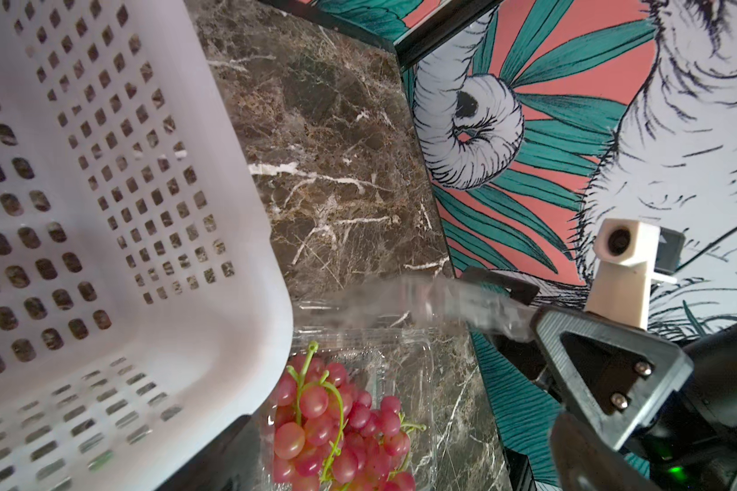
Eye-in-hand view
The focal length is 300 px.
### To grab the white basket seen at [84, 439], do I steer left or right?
Left.

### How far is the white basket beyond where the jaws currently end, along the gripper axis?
About 0.7 cm.

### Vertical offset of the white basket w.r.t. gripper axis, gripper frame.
1.6 cm down.

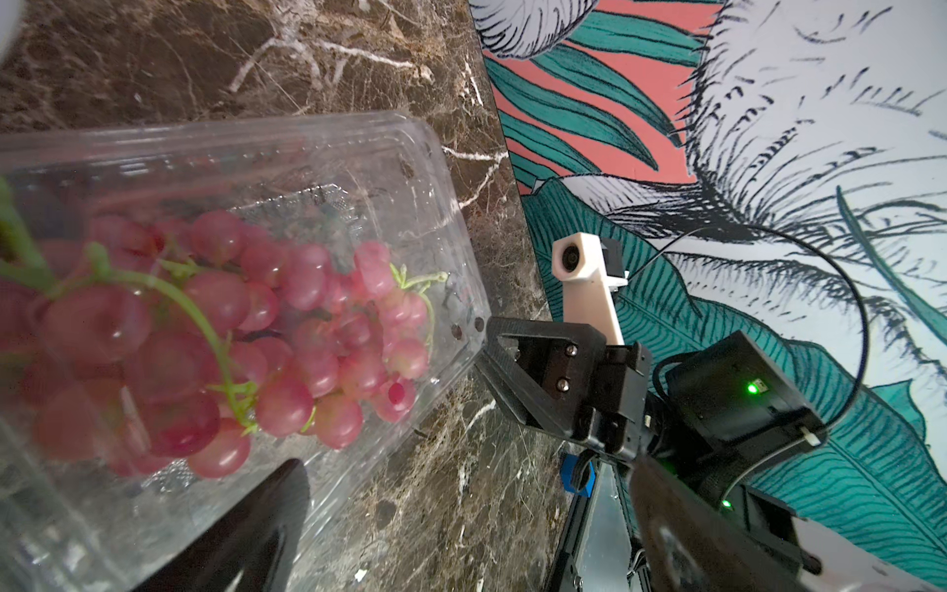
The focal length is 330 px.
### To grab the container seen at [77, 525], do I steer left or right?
Left.

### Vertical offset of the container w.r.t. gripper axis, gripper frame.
3.1 cm down.

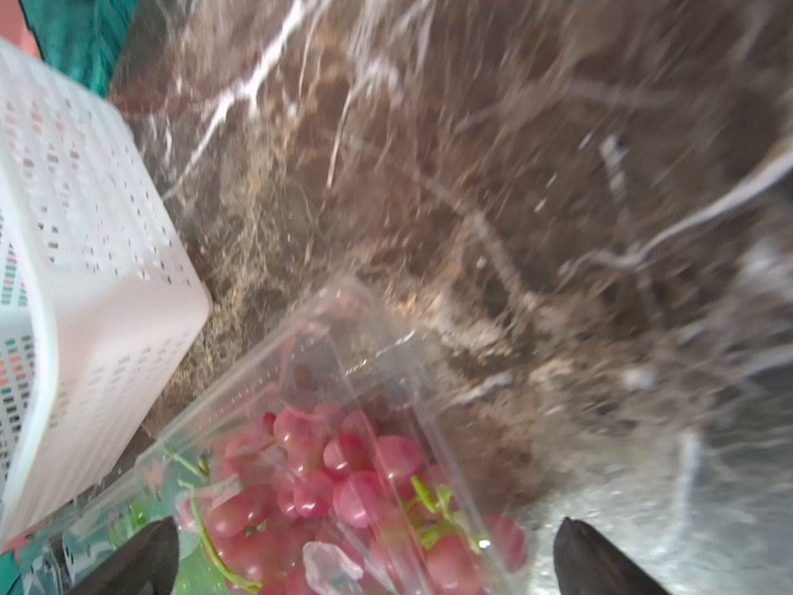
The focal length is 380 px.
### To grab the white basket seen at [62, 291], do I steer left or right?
Left.

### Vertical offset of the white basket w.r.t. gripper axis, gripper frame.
2.5 cm up.

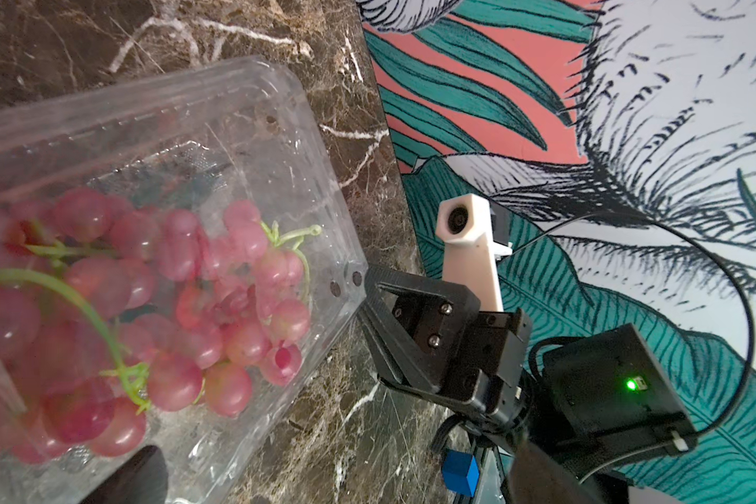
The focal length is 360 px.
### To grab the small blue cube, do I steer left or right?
Right.

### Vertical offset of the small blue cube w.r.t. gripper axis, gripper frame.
29.8 cm down.

